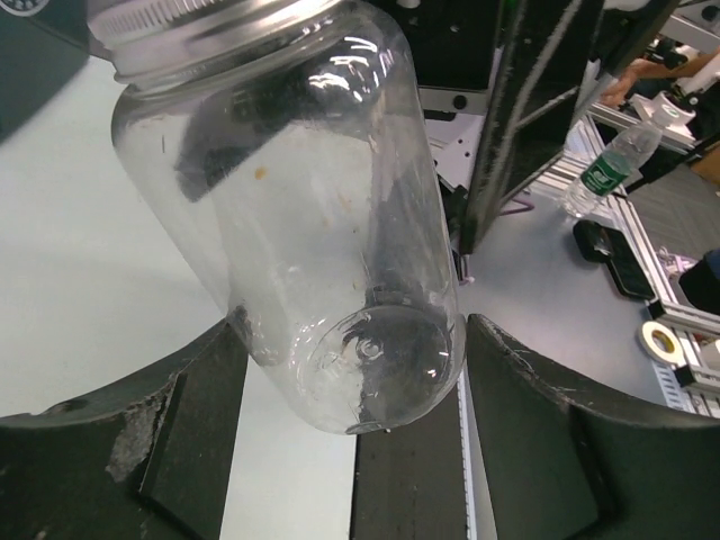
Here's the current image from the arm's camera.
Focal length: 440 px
Quick one: depth of the spot at pixel (136, 194)? Use a full sentence.
The estimated depth of the spot at pixel (136, 194) from the camera is 540 millimetres.
how far the spot at pixel (41, 231) from the spot at pixel (129, 322)
Use a full sentence.
Measured point to point, the spot at pixel (41, 231) and the spot at pixel (129, 322) are 148 millimetres apart.
Does the spot at pixel (41, 231) appear closer to the camera than the spot at pixel (672, 241) in this picture? Write 1 for yes and 0 for no.
1
